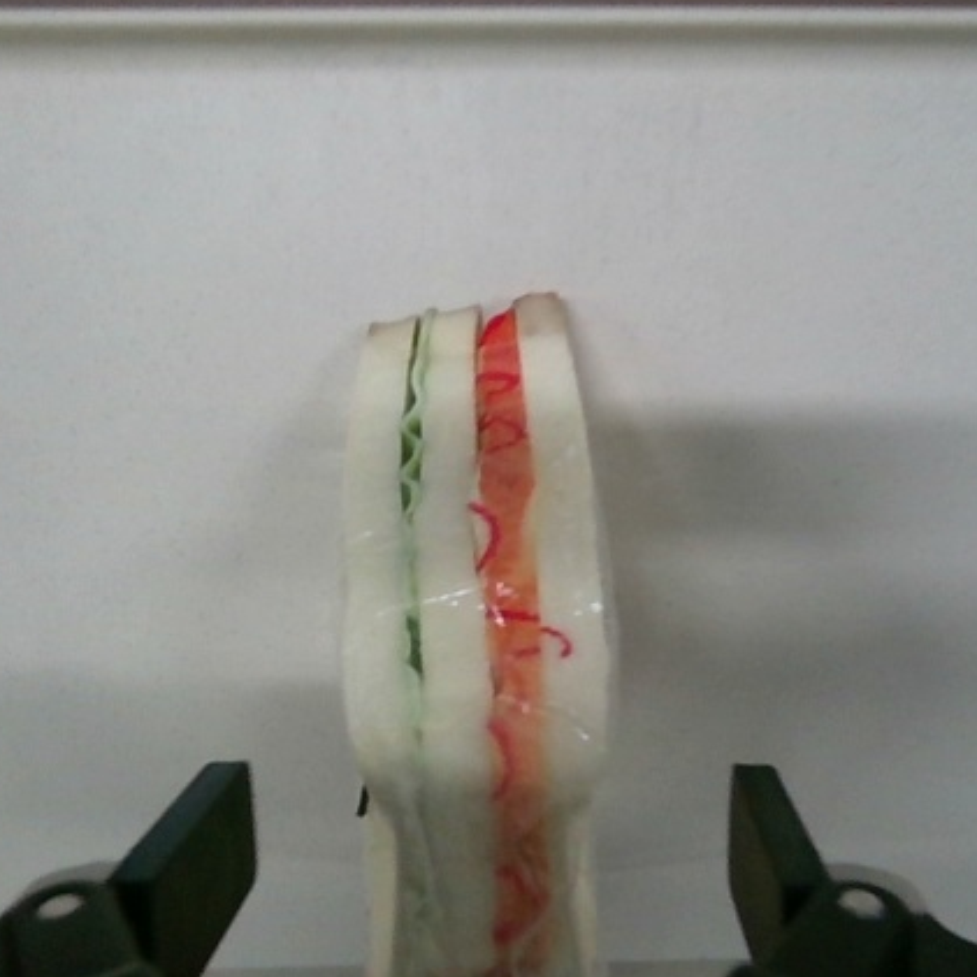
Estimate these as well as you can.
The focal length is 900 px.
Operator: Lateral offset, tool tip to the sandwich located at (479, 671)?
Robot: 0.2 centimetres to the left.
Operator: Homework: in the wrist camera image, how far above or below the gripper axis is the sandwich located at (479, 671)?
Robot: 2.7 centimetres up.
